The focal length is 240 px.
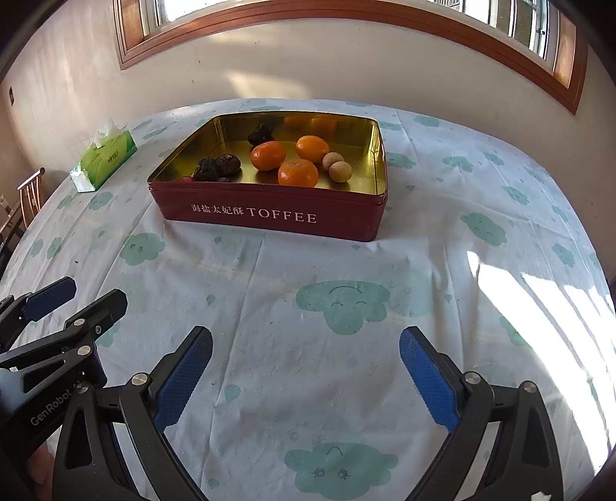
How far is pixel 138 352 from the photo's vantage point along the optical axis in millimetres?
146

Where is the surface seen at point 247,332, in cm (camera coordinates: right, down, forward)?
(-4.2, 5.0, 16.0)

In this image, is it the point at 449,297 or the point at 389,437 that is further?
the point at 449,297

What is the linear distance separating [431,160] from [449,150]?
0.08 meters

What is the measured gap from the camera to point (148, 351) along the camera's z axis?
0.15 meters

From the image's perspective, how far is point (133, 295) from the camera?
0.577ft

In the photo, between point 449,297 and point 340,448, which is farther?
point 449,297

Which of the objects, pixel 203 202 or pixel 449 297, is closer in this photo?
pixel 449 297

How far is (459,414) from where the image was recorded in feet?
0.17

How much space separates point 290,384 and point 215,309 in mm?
79

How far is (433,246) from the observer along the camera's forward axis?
7.86 inches

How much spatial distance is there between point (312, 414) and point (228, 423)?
0.181 ft

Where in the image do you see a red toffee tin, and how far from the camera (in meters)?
(269,216), 0.202 meters

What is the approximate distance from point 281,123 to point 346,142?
0.332 feet

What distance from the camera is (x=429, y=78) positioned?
0.41m

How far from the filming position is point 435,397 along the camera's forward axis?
0.226 feet

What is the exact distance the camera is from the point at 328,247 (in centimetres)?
20.3

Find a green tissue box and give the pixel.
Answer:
[103,160]

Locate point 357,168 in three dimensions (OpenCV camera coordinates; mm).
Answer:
(62, -114, 273)
